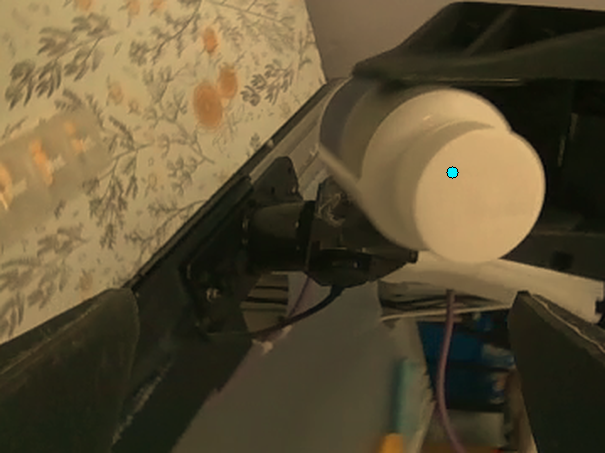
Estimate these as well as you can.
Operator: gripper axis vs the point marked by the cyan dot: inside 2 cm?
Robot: no
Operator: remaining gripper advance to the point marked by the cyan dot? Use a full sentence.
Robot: The approach depth from the fingertips to the point marked by the cyan dot is about 4 cm.
